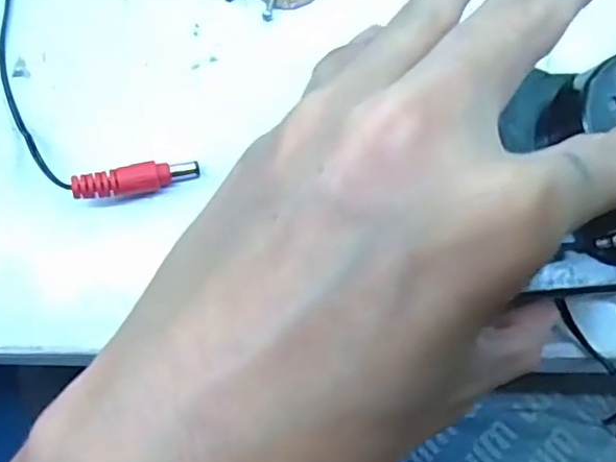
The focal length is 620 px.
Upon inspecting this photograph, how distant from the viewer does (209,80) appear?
0.756 feet

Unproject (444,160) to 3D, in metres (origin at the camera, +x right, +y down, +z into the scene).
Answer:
(0.021, -0.011, 0.110)

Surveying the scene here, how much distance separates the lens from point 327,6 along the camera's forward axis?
0.768ft

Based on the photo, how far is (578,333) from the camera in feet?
0.708

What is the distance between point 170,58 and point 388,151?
145mm

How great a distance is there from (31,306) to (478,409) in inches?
12.19

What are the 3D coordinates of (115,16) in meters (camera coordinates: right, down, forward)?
(-0.072, -0.077, 0.235)

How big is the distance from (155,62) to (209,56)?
20 millimetres

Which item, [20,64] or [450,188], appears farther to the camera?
[20,64]

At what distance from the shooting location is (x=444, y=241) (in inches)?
4.18

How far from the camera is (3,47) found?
230 millimetres

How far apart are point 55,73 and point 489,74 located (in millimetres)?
166

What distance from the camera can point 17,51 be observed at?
231 mm

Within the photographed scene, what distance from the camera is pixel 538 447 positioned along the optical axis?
1.324 feet

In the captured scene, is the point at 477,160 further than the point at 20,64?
No

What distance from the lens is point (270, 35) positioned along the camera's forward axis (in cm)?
23.3

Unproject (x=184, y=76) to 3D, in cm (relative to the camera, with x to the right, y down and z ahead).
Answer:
(-4.6, -5.4, 23.0)

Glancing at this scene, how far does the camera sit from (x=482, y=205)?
0.348 ft

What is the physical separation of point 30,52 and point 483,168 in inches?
7.47
